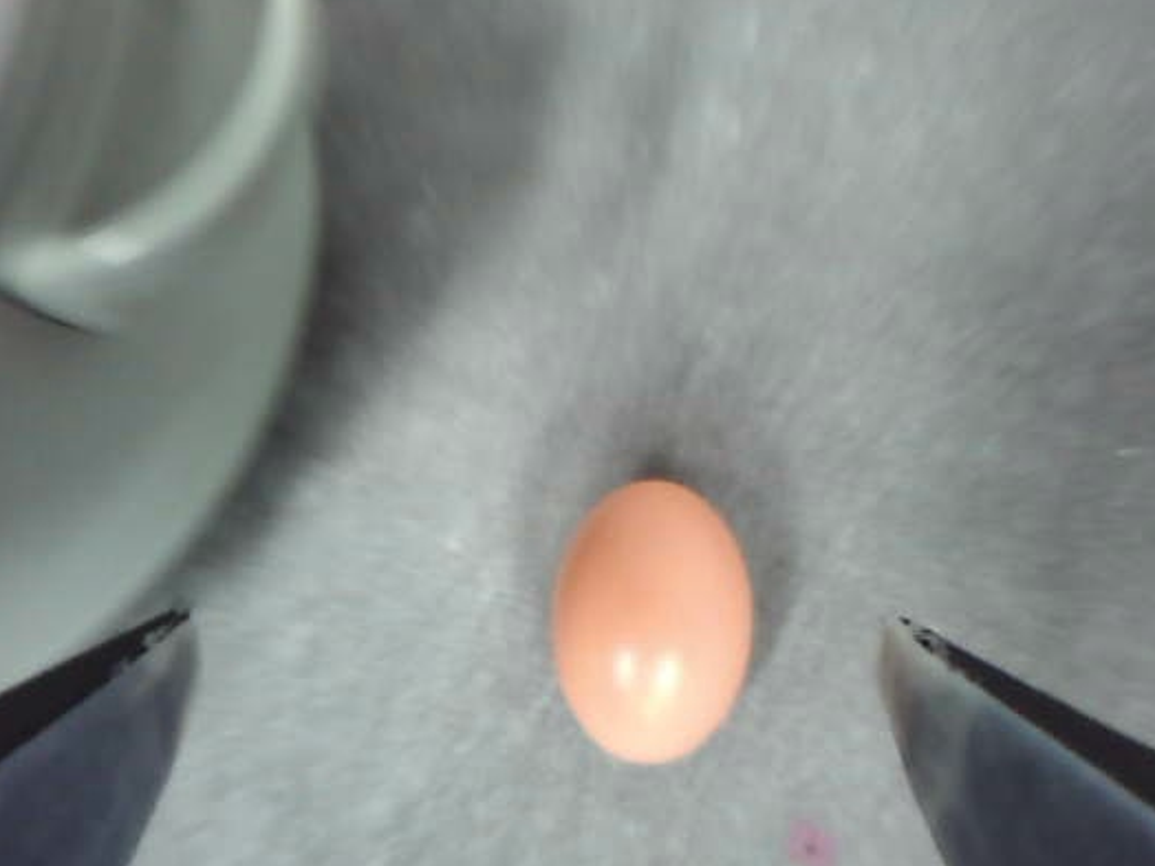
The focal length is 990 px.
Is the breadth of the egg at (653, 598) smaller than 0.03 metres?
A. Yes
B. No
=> B.
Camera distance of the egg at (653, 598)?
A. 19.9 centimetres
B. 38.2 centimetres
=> A.
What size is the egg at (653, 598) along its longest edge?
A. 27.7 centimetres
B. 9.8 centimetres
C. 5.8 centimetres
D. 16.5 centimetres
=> C.
